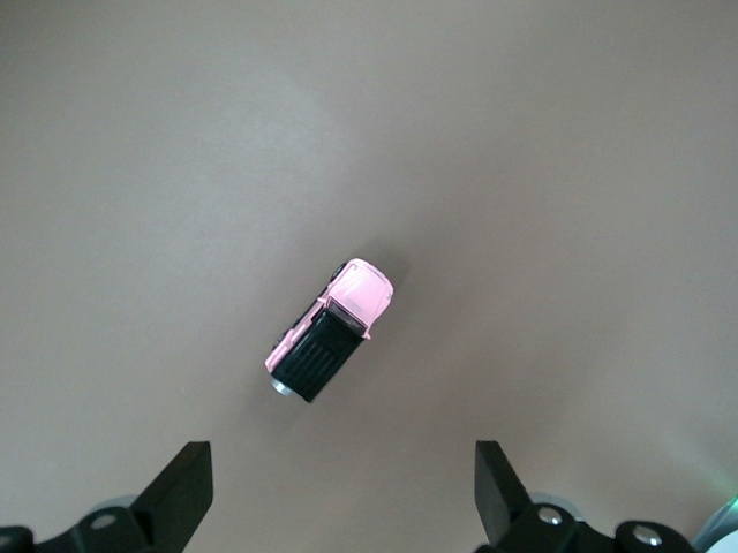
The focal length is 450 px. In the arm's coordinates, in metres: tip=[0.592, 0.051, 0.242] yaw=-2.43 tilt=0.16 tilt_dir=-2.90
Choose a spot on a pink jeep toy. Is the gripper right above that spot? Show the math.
Pink jeep toy: at (308, 354)
Going straight down, the gripper lands at: (323, 320)
Error right in the image ≈ -0.014 m
Error up in the image ≈ -0.027 m
Image right, in the arm's axes = (cos(yaw), sin(yaw)) = (cos(-2.43), sin(-2.43)) = (-0.757, -0.653)
Image up, in the arm's axes = (-sin(yaw), cos(yaw)) = (0.653, -0.757)
Move = error right × image right + error up × image up = -0.014 × (-0.757, -0.653) + (-0.027) × (0.653, -0.757) = (-0.007, 0.030) m
Target = tip + move = (0.592, 0.051) + (-0.007, 0.030) = (0.585, 0.081) m
Length of the move = √((-0.007)² + 0.030²) = 0.031 m
Lined up (within 0.02 m)? 0.031 ≥ 0.02, so no
